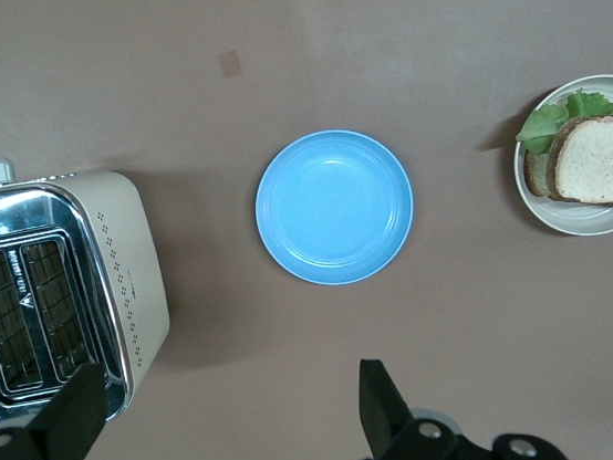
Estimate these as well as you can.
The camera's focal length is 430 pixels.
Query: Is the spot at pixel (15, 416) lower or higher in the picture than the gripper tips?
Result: Lower
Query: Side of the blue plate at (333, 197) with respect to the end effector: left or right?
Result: right
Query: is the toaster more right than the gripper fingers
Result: No
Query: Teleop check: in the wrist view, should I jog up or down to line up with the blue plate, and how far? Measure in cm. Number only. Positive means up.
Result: 4.0
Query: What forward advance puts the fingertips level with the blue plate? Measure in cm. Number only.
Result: 39.8
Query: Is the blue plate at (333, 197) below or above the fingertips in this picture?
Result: Above
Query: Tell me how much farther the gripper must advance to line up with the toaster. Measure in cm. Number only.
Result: 25.8
